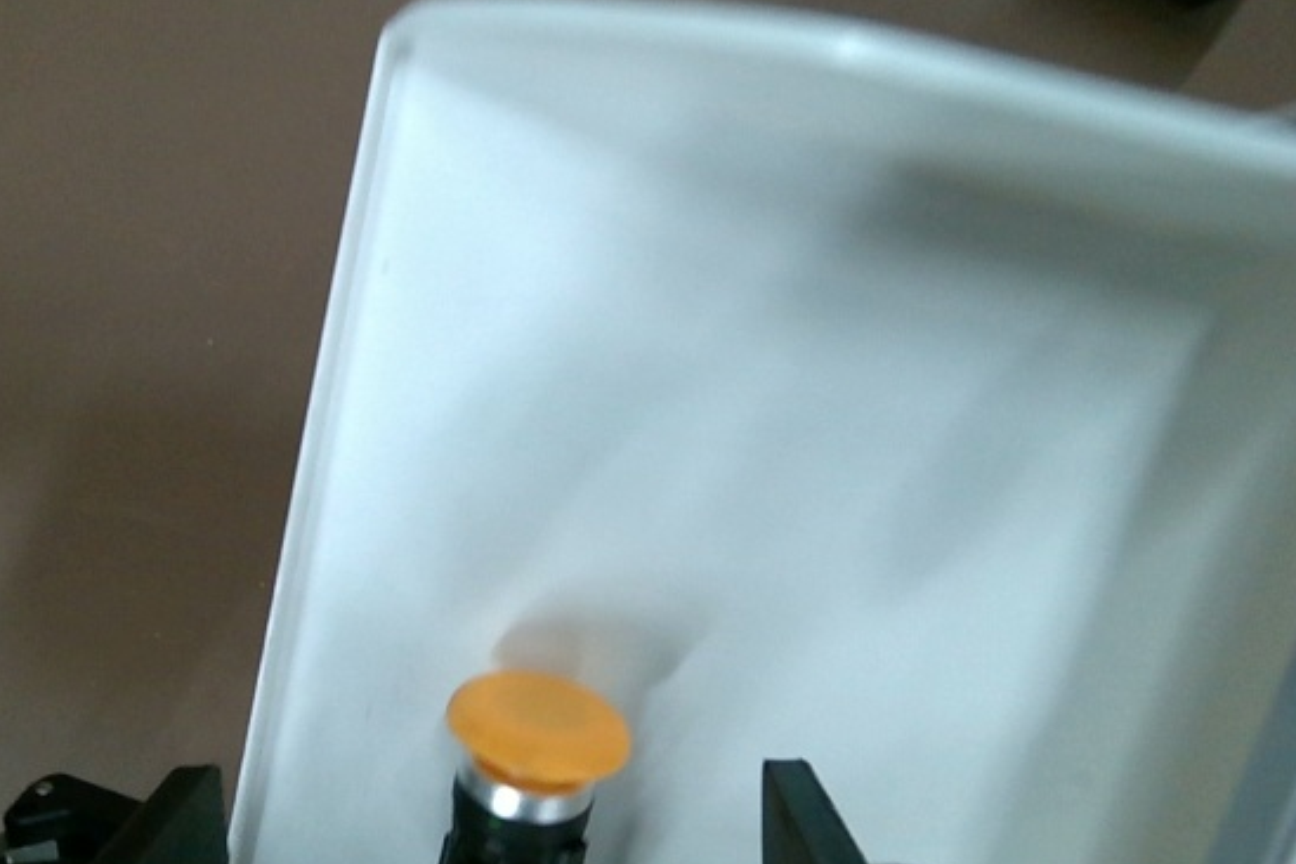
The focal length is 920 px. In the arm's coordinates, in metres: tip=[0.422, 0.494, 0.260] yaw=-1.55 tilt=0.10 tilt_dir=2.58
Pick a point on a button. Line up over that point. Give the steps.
Button: at (527, 773)
Spot straight below the gripper: (524, 614)
Error right in the picture: about 0.001 m
Error up in the picture: about -0.032 m
Picture right, in the arm's axes = (cos(yaw), sin(yaw)) = (cos(-1.55), sin(-1.55)) = (0.021, -1.000)
Picture up, in the arm's axes = (-sin(yaw), cos(yaw)) = (1.000, 0.021)
Move = error right * picture right + error up * picture up = 0.001 * (0.021, -1.000) + (-0.032) * (1.000, 0.021) = (-0.032, -0.002) m
Goal = tip + move = (0.422, 0.494) + (-0.032, -0.002) = (0.390, 0.492) m
Distance to move = sqrt((-0.032)^2 + (-0.002)^2) = 0.032 m
Lined up already (within 0.02 m)? 0.032 >= 0.02, so no
